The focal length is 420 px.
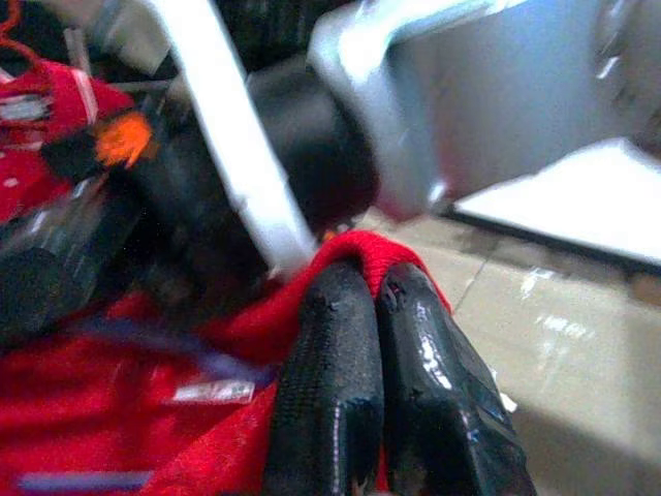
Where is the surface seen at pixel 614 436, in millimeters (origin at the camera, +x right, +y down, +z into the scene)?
(605, 412, 908)

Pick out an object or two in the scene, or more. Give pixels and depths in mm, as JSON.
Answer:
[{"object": "red garment", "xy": [356, 254], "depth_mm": 85}]

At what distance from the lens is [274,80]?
9.8cm

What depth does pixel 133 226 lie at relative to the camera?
3.62 inches

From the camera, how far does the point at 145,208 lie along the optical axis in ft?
0.303

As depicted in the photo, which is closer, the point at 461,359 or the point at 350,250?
the point at 461,359

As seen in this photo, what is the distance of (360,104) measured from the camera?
0.288 ft

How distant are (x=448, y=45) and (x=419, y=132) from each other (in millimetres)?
18

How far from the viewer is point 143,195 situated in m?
0.091

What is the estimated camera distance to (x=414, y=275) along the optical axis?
7.8cm

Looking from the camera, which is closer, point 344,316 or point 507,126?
point 344,316

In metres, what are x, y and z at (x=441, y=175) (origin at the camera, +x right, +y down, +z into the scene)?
(0.025, -0.017, 0.101)

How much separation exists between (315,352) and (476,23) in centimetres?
7.0

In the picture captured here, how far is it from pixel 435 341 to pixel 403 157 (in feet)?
0.145

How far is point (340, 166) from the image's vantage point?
0.098 metres

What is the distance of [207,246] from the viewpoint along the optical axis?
9.7cm
